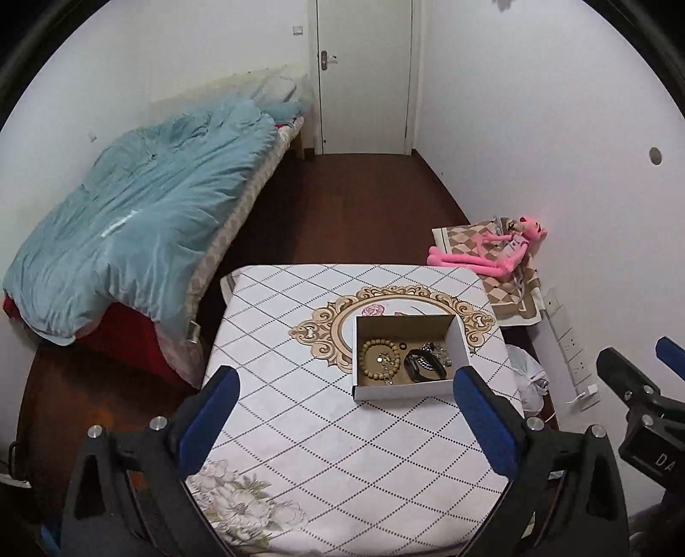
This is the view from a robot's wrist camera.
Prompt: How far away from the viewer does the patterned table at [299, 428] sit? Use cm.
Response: Estimated at 36.9 cm.

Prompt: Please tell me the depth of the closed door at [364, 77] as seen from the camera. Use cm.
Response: The camera is 172.9 cm from the closed door at [364, 77].

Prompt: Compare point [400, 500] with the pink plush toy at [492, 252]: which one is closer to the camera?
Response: Pretty sure it's point [400, 500].

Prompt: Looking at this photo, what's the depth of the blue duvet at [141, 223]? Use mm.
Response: Estimated at 474 mm.

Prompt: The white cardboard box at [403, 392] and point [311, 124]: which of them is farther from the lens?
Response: Farther: point [311, 124]

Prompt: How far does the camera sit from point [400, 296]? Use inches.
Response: About 21.6 in.

